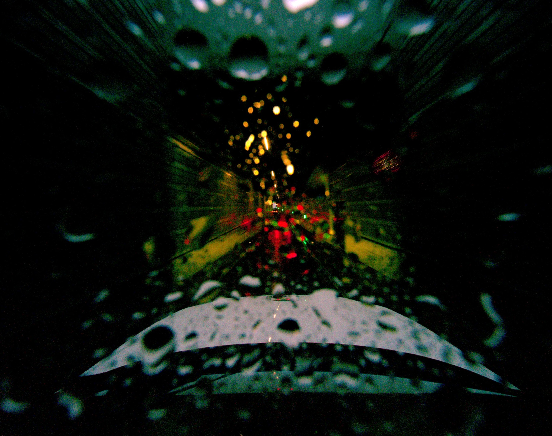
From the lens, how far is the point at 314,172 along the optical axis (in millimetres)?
14654

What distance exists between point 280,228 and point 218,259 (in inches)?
622

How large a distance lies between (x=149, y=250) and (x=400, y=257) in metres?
4.94

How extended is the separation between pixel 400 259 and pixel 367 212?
6.20 feet

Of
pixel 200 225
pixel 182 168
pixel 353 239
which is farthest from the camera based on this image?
pixel 353 239

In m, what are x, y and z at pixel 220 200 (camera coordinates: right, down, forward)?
(-2.31, -0.61, 7.96)

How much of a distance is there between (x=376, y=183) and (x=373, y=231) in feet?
4.17

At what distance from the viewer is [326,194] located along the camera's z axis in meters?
11.3

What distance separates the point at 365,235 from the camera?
6.18m

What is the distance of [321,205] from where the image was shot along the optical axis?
12.8 m

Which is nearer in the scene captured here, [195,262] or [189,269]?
[189,269]

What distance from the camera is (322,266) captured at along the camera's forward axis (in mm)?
6242

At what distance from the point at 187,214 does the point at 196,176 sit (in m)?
1.33

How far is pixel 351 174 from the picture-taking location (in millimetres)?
7381

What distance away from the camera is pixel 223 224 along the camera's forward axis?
834 centimetres

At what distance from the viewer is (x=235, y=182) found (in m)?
10.7

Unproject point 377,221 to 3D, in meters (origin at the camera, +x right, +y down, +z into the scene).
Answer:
(2.53, 0.13, 5.33)

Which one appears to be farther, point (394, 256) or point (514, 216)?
point (394, 256)

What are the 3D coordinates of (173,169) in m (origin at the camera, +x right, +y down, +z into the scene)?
(-2.36, -1.03, 4.58)

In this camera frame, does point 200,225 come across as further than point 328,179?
No

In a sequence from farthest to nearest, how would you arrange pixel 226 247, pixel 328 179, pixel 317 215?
pixel 317 215 > pixel 328 179 > pixel 226 247

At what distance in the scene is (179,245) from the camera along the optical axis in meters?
4.74

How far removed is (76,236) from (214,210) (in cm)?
497
